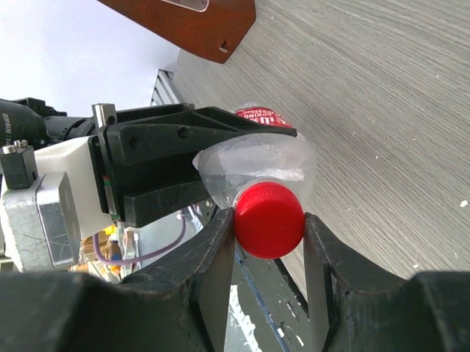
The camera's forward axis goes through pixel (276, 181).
Input: Where in 3D space is the bottle, relative to the camera? Use the camera axes x right, y down, z forward and give the answer in mm.
Output: (-11, -7, 185)
